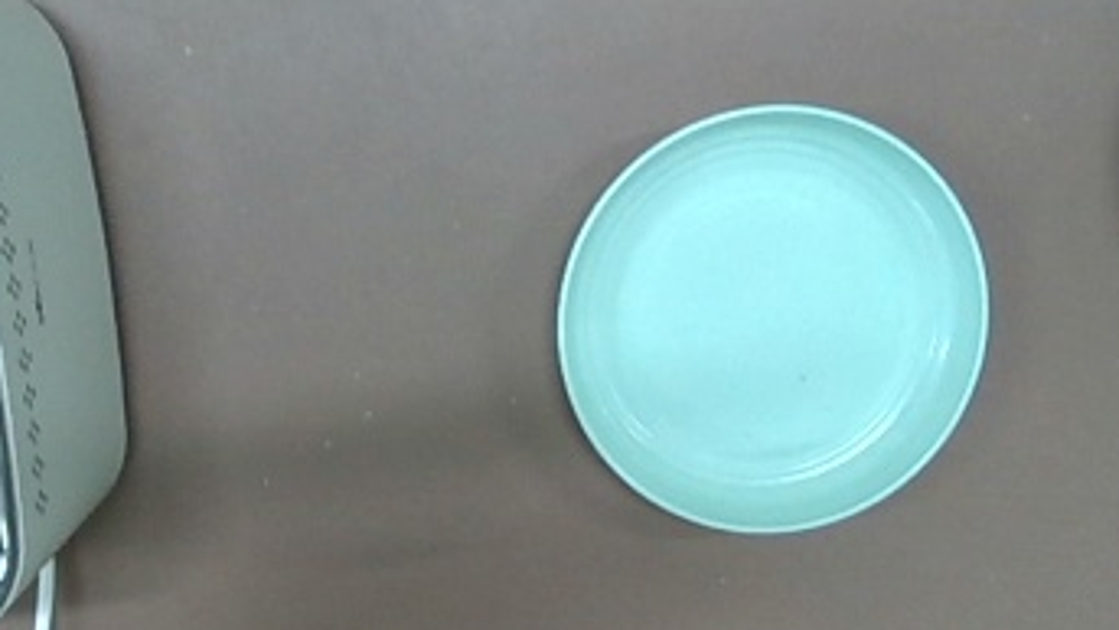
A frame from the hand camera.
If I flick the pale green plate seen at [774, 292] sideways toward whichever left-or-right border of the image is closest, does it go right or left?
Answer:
right
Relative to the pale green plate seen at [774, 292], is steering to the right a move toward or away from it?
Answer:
toward
